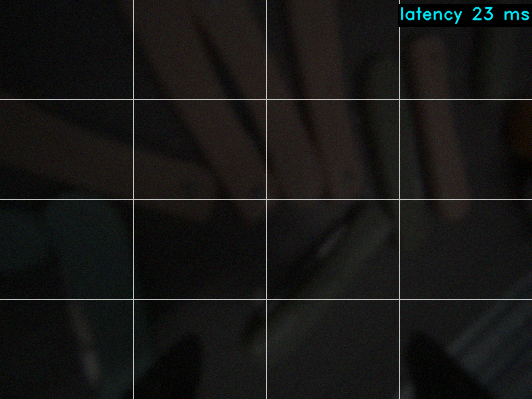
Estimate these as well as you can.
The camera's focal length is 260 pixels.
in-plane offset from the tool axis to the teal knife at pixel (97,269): Left 77 millimetres / up 24 millimetres.
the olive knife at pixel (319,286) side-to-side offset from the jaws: Right 11 millimetres.
